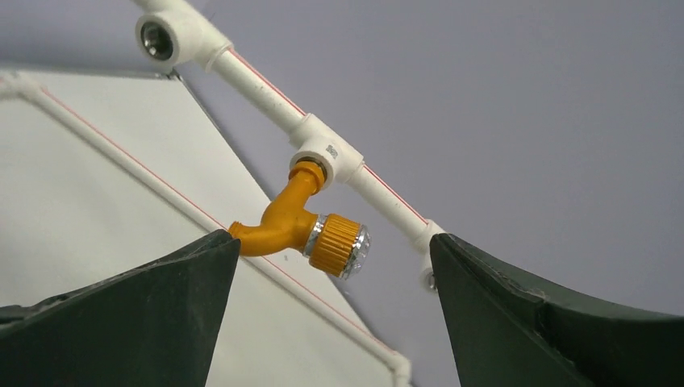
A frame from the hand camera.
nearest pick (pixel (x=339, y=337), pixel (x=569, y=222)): pixel (x=569, y=222)
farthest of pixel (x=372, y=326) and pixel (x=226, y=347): pixel (x=372, y=326)
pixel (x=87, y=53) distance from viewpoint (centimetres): 70.9
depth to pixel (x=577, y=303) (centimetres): 7.0
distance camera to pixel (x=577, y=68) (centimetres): 46.3
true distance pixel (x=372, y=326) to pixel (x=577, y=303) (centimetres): 73.3
